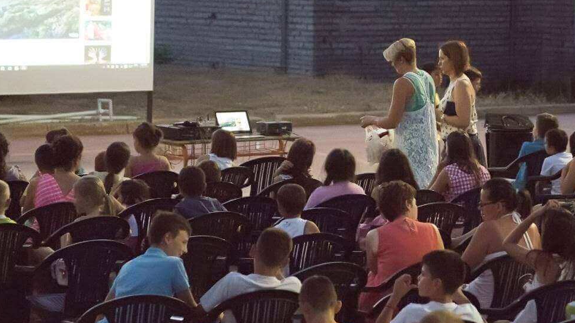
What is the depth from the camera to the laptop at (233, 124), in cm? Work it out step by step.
Edge pixels: (216, 123), (249, 122)
Real size parallel to the image plane ≈ 35.4 cm
Apparent size = √((249 − 216)² + (123 − 122)²) = 33 px
Focal length ≈ 1670 px
Distance from the camera = focal length × real size ÷ apparent size = 1670 × 35.4 ÷ 33 = 1791.5 cm
